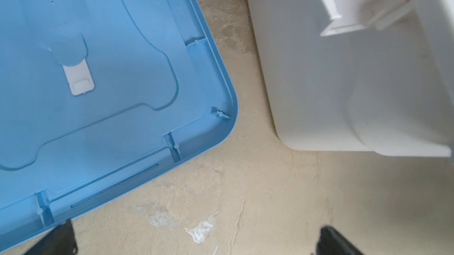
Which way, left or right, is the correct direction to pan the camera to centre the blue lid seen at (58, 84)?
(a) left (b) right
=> a
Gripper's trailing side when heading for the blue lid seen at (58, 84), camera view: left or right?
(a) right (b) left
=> a
